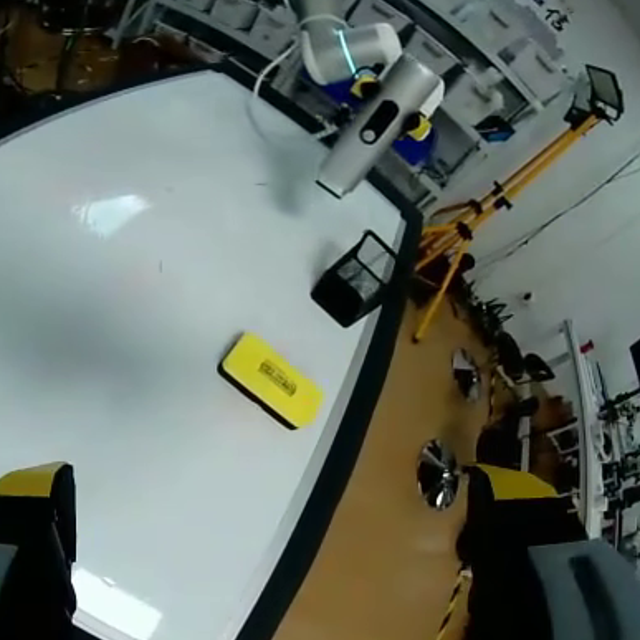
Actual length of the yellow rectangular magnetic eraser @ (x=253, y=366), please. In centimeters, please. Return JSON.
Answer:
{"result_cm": 11.2}
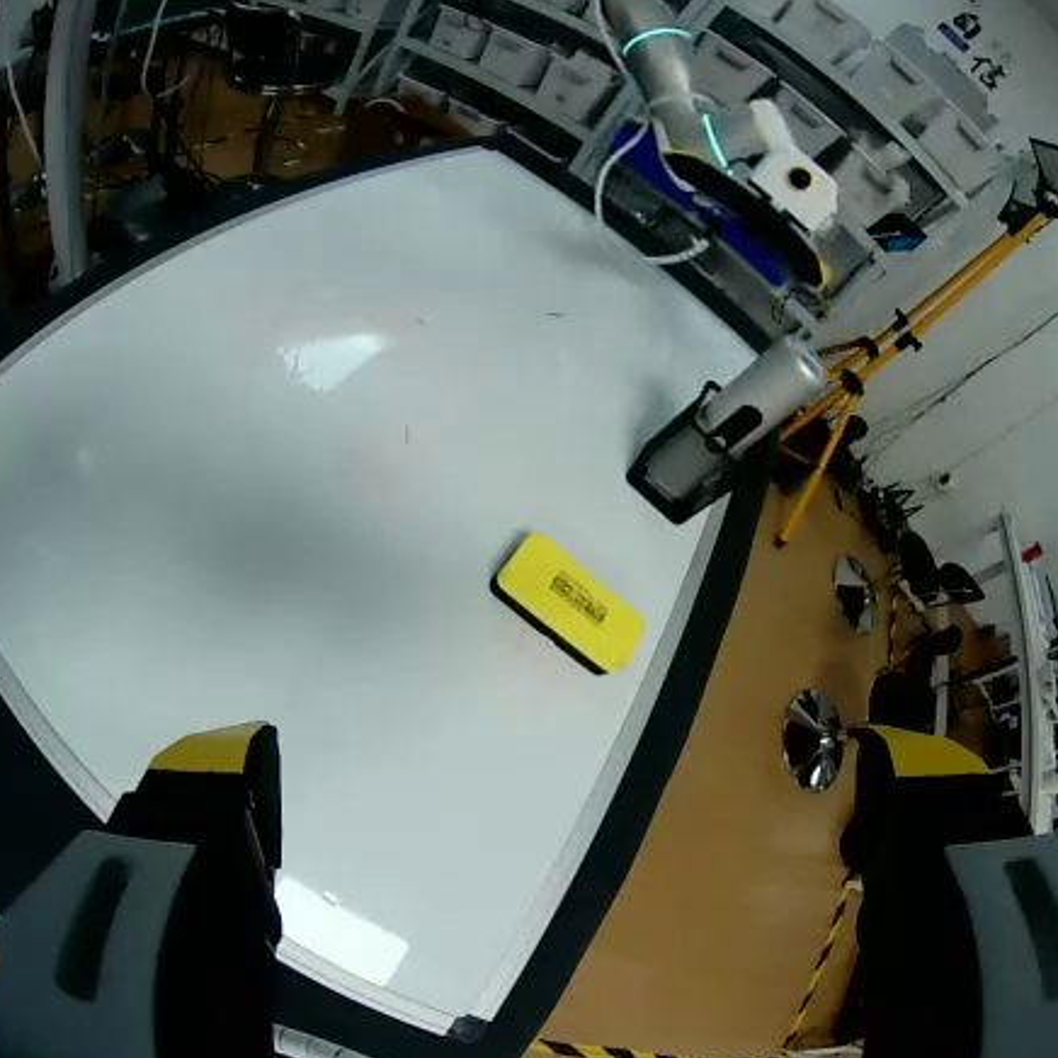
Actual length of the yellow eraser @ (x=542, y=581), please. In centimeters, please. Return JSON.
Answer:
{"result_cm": 11.2}
